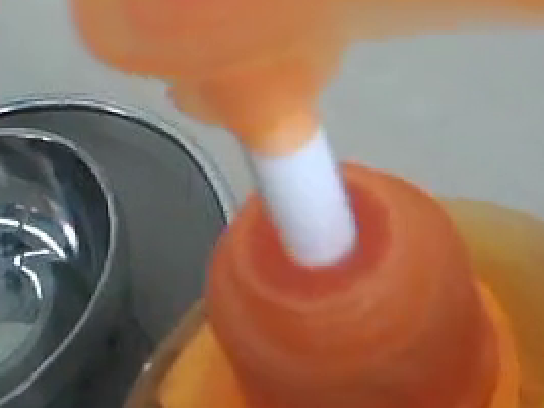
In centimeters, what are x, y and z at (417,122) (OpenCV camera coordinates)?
(7.1, -4.0, 49.4)

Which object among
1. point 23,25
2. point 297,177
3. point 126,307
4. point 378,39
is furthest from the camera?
point 23,25

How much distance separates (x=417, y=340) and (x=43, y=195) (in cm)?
30.6

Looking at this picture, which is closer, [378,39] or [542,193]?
[542,193]

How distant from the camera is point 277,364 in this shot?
0.135 metres

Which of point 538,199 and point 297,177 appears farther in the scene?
point 538,199

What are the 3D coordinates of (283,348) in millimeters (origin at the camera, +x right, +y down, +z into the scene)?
(1, 18, 133)

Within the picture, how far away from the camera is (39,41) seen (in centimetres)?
60.2

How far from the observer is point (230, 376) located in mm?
160

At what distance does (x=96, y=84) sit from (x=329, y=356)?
45.4cm

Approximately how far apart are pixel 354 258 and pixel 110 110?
32.0 cm

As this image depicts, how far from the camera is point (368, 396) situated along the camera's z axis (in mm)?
135

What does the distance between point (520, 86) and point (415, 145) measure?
0.061 meters

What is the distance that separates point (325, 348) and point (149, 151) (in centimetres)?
30.0

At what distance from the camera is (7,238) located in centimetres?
41.5

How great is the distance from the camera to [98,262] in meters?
0.401

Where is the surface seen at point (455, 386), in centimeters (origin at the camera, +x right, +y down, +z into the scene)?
(2.5, 2.5, 14.4)

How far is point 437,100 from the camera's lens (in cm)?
50.1

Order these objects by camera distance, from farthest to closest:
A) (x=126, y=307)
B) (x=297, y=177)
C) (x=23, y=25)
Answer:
(x=23, y=25) → (x=126, y=307) → (x=297, y=177)

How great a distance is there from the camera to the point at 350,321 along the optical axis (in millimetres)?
129

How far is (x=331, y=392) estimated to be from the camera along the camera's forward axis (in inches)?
5.30

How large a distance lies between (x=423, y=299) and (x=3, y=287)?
31.2cm

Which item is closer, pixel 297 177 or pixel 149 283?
pixel 297 177
